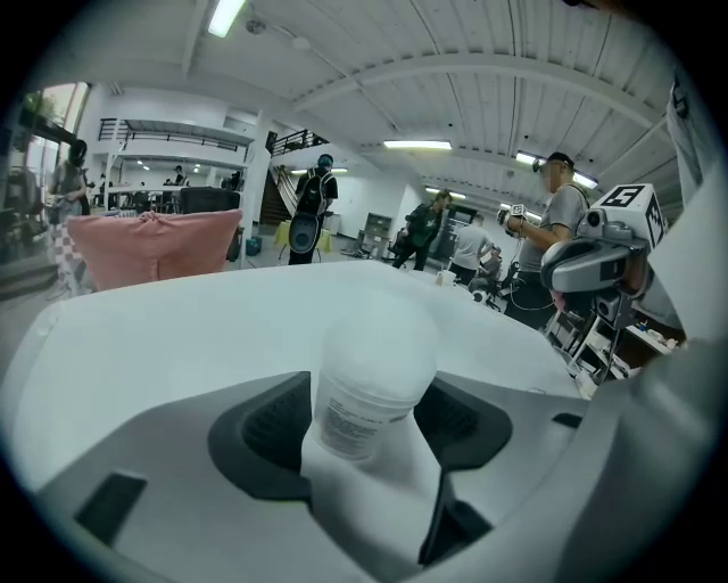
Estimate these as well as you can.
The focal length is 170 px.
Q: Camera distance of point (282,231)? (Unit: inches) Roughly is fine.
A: I'd say 108 in.
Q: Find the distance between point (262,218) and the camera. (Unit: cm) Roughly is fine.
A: Its depth is about 492 cm.
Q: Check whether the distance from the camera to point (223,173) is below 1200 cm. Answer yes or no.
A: yes
